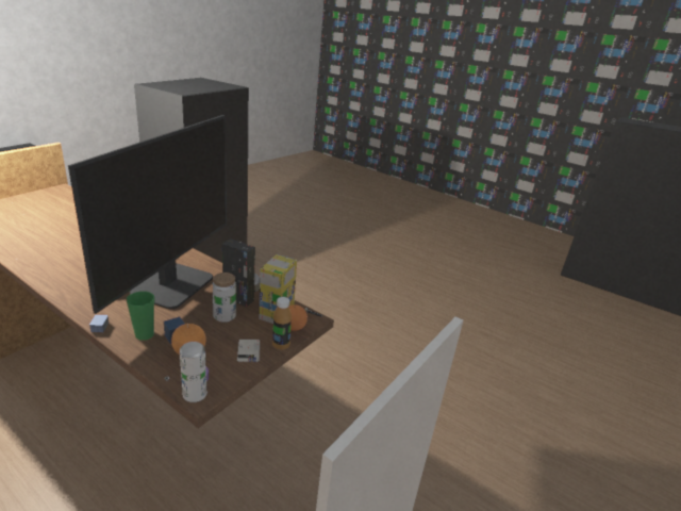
Measure the straight-line distance from the box located at x=277, y=284 to pixel x=299, y=316.
1. 0.05 m
2. 0.10 m
2. 0.10 m
Measure the straight-line distance from the monitor located at x=151, y=213 to the jar located at x=223, y=297.
1. 0.30 m
2. 0.50 m
1. 0.30 m
Measure the straight-line distance from pixel x=51, y=498 to pixel x=403, y=338.
1. 1.71 m
2. 3.61 m
1. 1.71 m
